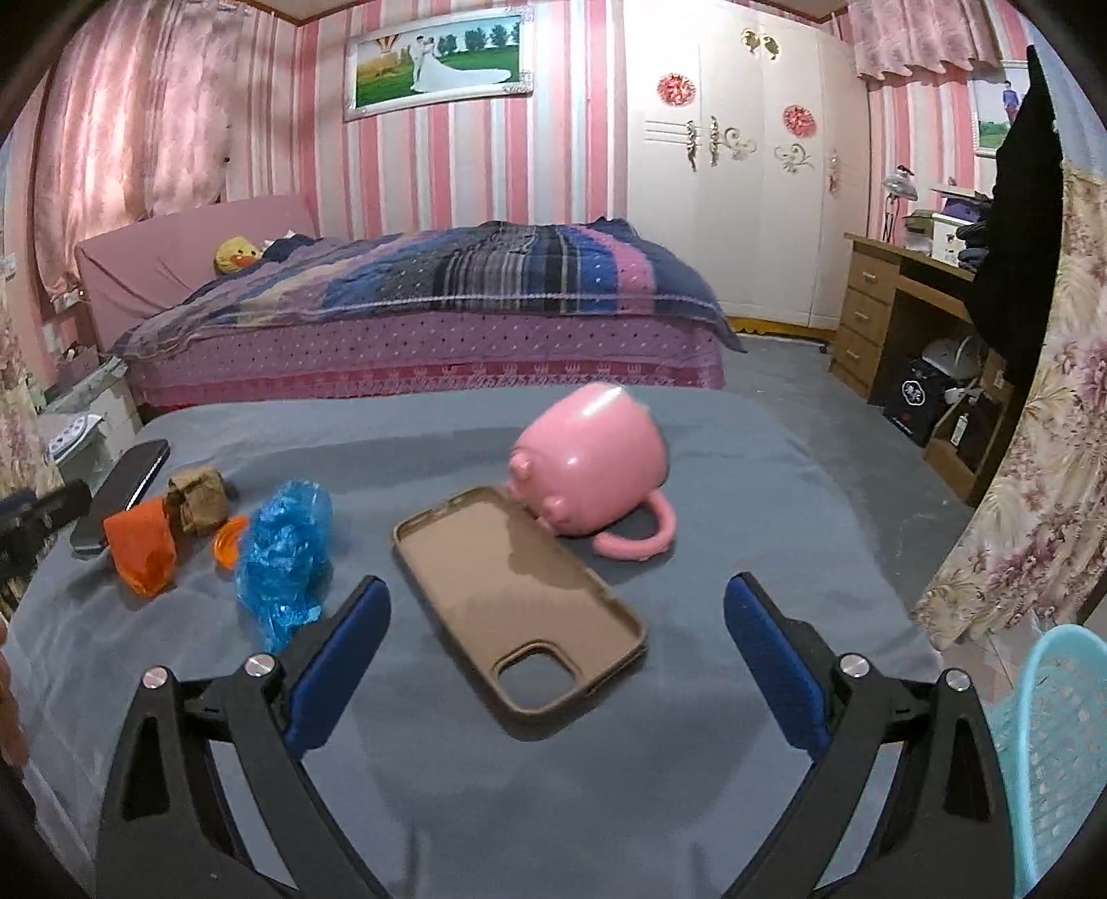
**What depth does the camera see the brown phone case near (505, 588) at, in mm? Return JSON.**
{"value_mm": 213}

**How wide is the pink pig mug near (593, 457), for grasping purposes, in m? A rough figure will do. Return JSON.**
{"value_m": 0.10}

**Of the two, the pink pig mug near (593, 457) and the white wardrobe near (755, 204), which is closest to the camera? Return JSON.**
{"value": "pink pig mug"}

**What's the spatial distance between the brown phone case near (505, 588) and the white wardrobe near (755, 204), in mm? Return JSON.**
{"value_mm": 2522}

